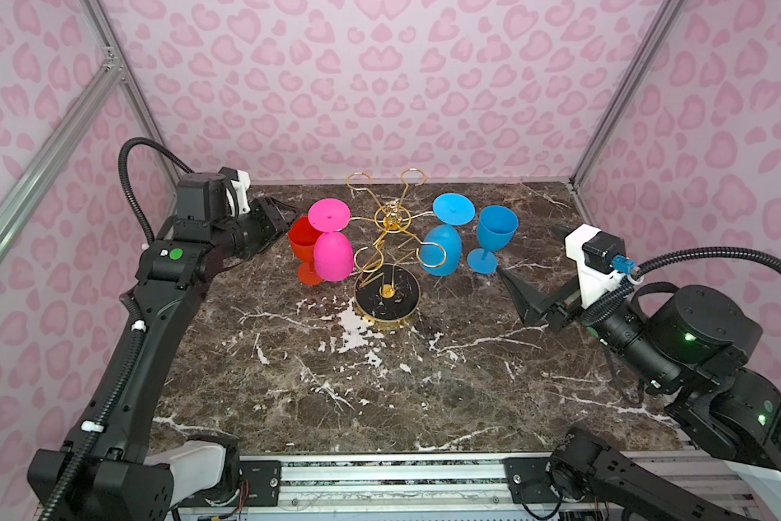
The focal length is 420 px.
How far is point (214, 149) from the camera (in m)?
1.184
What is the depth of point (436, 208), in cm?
76.3
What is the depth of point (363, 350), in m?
0.907
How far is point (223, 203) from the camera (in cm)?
57.2
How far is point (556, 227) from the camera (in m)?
0.553
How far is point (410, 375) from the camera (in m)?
0.874
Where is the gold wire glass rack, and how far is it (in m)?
(386, 291), 0.974 m
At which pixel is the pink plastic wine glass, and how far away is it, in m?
(333, 262), 0.866 m
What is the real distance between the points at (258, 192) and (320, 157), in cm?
20.5
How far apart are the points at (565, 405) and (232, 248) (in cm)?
72.0
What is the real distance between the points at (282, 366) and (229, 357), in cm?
11.7
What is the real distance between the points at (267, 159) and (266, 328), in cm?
49.2
